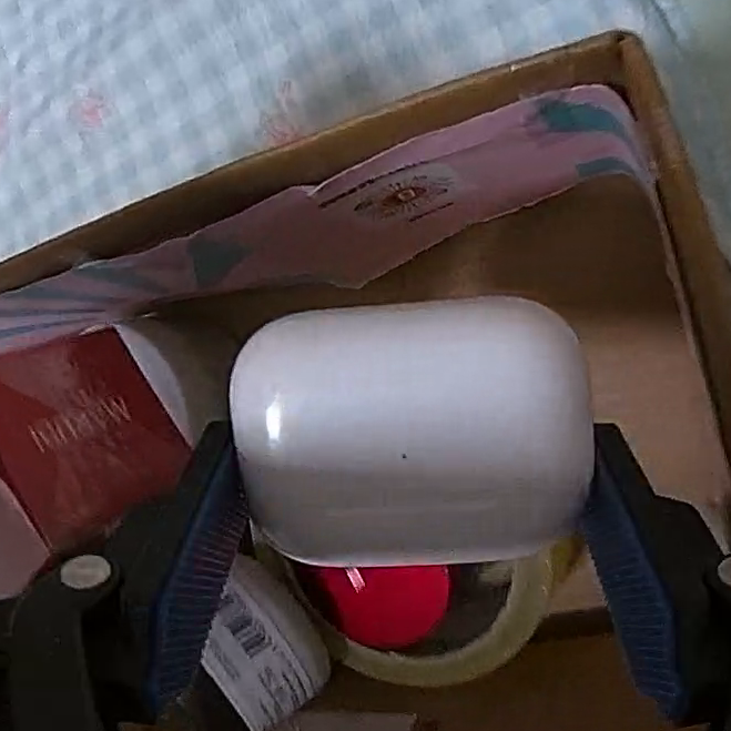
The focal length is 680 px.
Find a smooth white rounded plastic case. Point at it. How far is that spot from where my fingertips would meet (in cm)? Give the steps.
Where the fingertips would meet: at (414, 453), depth ≈ 12.9 cm
Smooth white rounded plastic case: at (392, 432), depth ≈ 9.5 cm
Ahead = object depth - fingertip depth = 9.5 - 12.9 = -3.4 cm
Right of the fingertips ≈ -0.3 cm
Down from the fingertips ≈ -1.3 cm
Straight-line distance = √(ahead² + right² + down²) = √((-3.4)² + (-0.3)² + (-1.3)²) = 3.7 cm
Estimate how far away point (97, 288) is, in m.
0.18
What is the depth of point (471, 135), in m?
0.13
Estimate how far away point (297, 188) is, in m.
0.13
